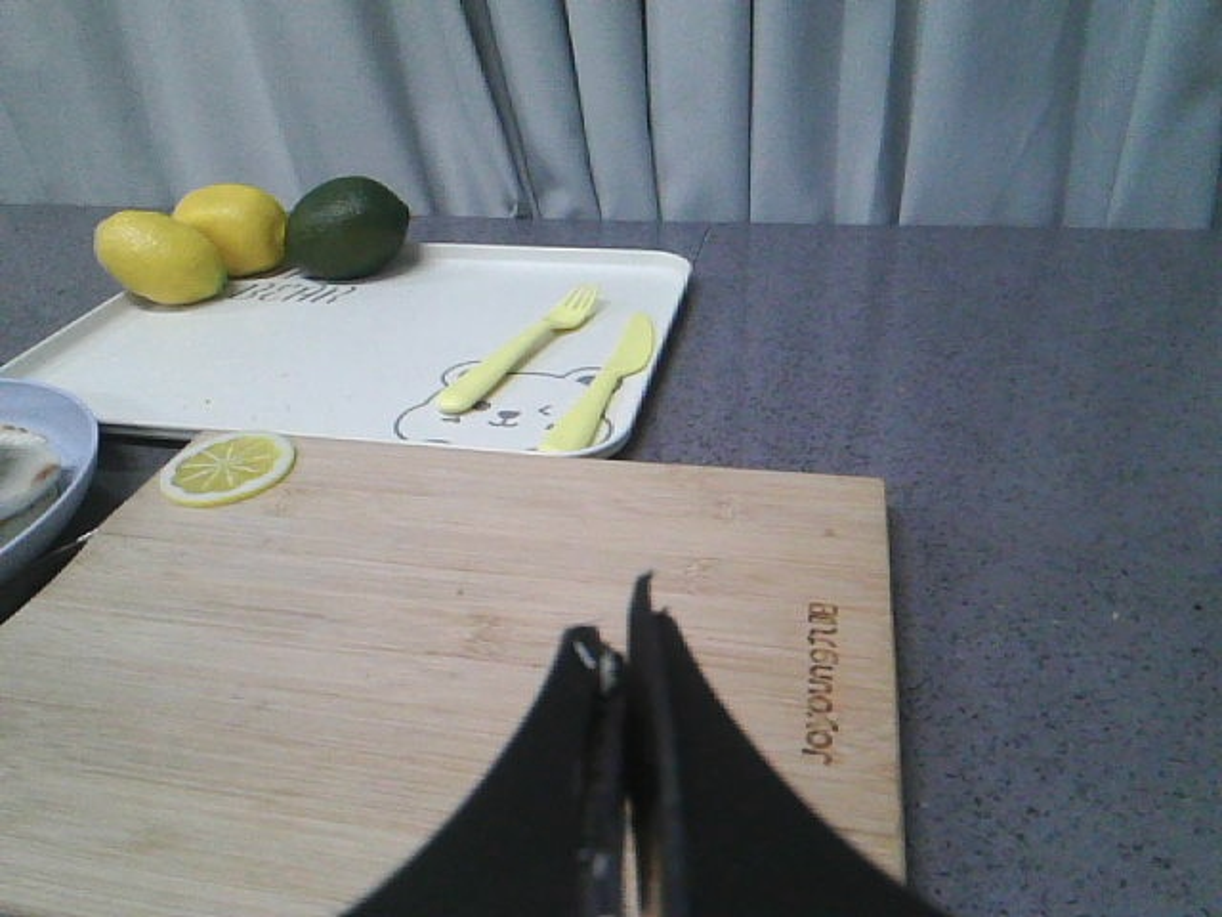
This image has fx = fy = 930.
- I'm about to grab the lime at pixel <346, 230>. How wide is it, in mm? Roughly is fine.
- Approximately 79 mm.
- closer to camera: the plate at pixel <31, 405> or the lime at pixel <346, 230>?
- The plate.
